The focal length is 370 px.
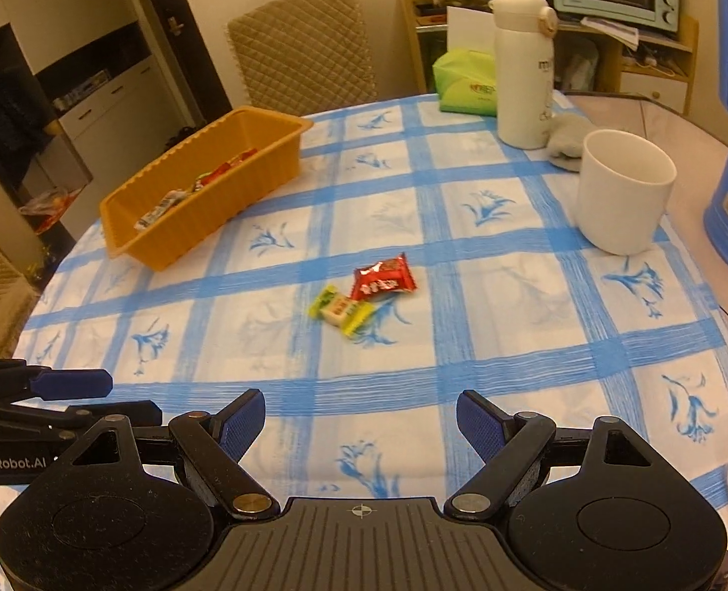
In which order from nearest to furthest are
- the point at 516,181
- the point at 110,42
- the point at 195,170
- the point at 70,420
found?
the point at 70,420 < the point at 516,181 < the point at 195,170 < the point at 110,42

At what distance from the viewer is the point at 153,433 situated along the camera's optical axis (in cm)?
8.0

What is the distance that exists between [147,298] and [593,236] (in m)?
0.448

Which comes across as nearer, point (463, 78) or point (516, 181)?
point (516, 181)

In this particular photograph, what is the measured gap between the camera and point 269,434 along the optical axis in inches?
9.44

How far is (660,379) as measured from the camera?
0.194m

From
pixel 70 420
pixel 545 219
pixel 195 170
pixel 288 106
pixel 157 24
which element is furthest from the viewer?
pixel 157 24

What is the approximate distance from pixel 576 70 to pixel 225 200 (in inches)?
44.08

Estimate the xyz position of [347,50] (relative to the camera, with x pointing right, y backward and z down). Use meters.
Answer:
(-0.048, -0.965, -0.749)

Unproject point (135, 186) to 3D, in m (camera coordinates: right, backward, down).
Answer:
(-0.334, -0.458, -0.163)

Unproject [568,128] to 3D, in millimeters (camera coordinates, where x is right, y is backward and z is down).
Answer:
(238, -356, -196)

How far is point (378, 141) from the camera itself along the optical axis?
1.520 ft

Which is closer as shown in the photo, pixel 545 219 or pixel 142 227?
pixel 545 219

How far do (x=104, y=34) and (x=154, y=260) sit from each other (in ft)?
9.377

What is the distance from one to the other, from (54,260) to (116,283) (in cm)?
209.7

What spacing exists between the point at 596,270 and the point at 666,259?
0.081 m

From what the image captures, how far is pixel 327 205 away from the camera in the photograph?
1.282ft

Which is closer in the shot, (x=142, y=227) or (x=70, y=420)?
(x=70, y=420)

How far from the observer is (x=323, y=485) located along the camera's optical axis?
0.687 feet

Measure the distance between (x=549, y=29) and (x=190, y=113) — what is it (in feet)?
10.701

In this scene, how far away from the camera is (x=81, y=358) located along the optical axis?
33.4 cm

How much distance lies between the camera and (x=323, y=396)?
0.251 meters

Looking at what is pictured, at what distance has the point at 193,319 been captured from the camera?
1.071 ft
